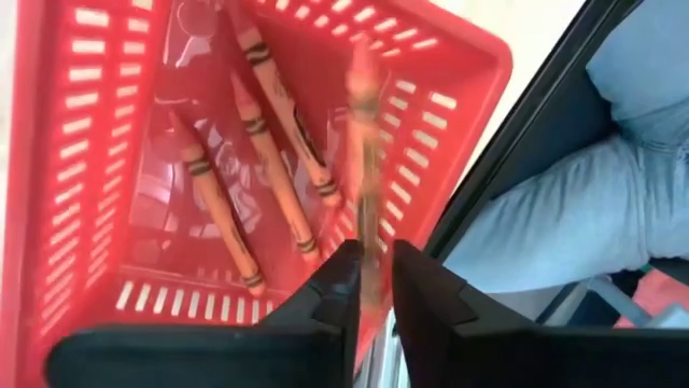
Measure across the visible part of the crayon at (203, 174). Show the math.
Actual size: about 9.4 cm
Opposite edges: (170, 109), (262, 292)
Apparent size = sqrt((262 - 170)^2 + (292 - 109)^2) = 205 px
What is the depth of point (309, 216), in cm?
16.7
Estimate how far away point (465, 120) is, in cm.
10.6
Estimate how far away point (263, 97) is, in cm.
14.1
